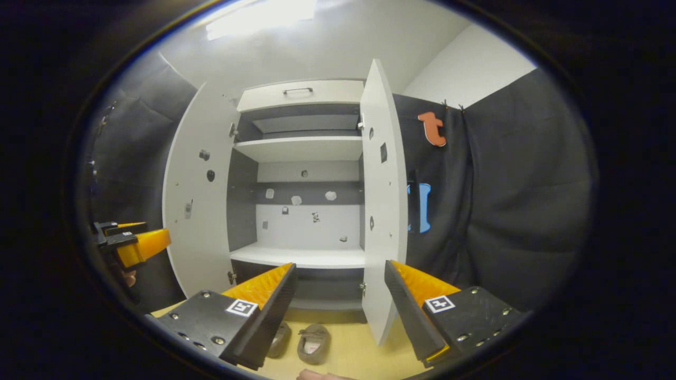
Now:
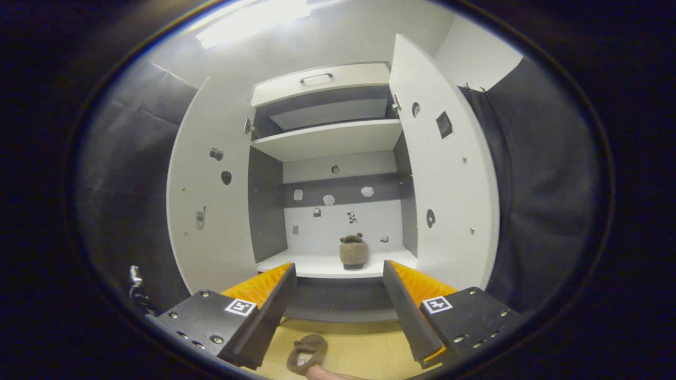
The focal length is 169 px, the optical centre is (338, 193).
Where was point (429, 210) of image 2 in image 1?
[371, 216]
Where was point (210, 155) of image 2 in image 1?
[200, 156]
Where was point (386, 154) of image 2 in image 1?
[351, 164]
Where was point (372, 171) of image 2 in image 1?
[336, 178]
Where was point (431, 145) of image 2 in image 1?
[375, 166]
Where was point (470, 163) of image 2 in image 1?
[392, 187]
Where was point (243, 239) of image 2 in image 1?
[220, 230]
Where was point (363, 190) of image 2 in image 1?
[327, 194]
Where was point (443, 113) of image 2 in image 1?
[384, 143]
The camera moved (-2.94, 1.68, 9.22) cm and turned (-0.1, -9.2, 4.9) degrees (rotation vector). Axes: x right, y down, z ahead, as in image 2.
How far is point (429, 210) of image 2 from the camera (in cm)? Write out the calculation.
In image 1: (371, 216)
Lens distortion: too large to triangulate
Depth by eye ≈ 30.0 cm
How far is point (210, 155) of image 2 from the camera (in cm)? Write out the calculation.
In image 1: (200, 156)
Lens distortion: too large to triangulate
Depth by eye ≈ 30.4 cm
